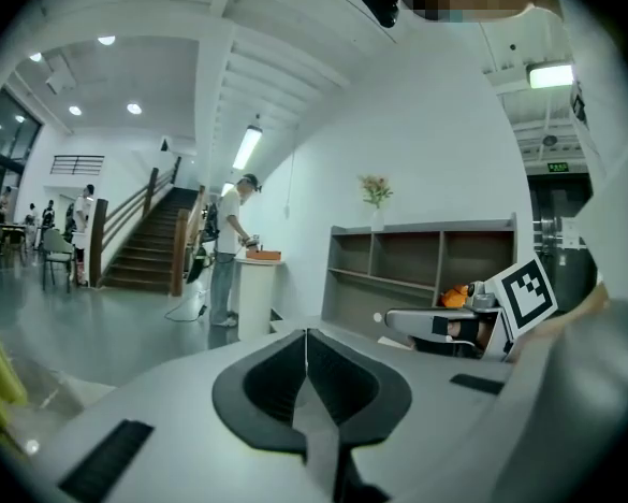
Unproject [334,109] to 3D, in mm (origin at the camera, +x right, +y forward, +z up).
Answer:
(220, 1299, 1422)

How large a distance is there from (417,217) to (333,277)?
611mm

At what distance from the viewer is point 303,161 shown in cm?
169.5

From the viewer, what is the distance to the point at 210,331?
1.382 m

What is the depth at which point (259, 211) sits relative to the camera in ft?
9.463

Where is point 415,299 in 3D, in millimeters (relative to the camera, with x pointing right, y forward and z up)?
(479, 682, -225)

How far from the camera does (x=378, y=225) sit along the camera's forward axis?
2.631ft

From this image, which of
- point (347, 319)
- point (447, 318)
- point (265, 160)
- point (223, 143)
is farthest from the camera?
point (265, 160)

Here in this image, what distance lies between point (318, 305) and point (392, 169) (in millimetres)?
1119

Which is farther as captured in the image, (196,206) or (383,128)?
(196,206)

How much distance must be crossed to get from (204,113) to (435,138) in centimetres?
241.0

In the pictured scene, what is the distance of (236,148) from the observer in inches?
98.32

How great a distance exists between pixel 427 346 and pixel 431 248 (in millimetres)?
619

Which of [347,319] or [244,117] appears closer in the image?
[347,319]

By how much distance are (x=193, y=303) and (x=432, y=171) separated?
2.829m

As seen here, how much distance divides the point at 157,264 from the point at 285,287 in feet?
8.134

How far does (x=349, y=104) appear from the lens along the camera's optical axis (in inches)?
44.43

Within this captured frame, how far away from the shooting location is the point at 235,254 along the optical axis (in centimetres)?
149.6

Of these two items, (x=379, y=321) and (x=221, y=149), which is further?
(x=221, y=149)

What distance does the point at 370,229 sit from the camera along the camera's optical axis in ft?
3.008

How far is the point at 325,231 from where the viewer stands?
1299 mm

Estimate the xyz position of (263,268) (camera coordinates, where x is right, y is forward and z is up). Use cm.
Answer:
(-43.6, 135.7, -14.6)

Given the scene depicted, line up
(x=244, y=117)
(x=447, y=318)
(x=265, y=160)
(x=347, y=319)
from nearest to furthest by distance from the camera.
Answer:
(x=447, y=318) < (x=347, y=319) < (x=244, y=117) < (x=265, y=160)
